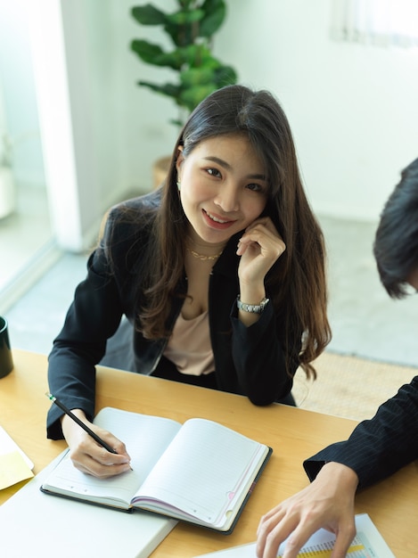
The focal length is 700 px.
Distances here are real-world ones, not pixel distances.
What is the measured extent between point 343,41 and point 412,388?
2459 millimetres

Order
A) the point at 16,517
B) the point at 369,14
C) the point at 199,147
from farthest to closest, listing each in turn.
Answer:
the point at 369,14
the point at 199,147
the point at 16,517

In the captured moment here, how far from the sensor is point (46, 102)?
2.94 meters

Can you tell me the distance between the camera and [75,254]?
130 inches

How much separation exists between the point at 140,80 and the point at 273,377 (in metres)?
2.49

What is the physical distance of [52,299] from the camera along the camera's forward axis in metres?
3.00

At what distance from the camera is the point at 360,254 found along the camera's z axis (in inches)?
133

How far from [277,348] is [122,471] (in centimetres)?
43

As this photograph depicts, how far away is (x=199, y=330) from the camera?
161cm

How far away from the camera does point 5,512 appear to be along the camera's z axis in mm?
1087

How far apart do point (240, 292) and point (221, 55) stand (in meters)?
2.32

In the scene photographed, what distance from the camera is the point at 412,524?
1.09 meters

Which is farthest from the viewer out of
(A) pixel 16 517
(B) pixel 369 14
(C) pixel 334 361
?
(B) pixel 369 14

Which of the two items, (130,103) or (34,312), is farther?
(130,103)

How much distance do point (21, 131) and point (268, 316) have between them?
205 cm

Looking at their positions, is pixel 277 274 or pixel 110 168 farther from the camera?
pixel 110 168

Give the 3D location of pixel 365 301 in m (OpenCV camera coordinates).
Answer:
(0.69, 0.10, 3.06)

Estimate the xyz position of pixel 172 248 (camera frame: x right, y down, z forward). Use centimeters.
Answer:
(-8, -7, 150)

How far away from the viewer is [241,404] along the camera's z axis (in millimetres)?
1350

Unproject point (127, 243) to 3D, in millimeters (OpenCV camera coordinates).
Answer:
(-179, -77, 1522)

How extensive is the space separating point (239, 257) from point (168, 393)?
0.34 metres

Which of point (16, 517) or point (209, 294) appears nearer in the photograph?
point (16, 517)

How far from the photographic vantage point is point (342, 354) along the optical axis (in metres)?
2.73
